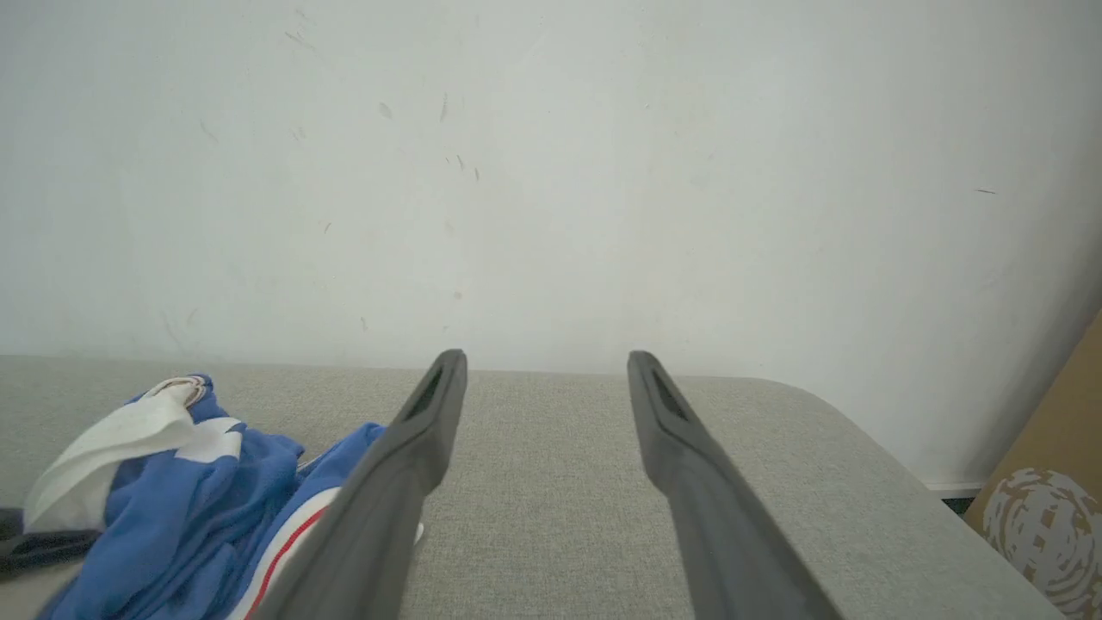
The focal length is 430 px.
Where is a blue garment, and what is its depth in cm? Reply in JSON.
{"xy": [204, 500], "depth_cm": 19.9}
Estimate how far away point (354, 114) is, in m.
0.469
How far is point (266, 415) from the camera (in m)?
0.356
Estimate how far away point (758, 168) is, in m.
0.505
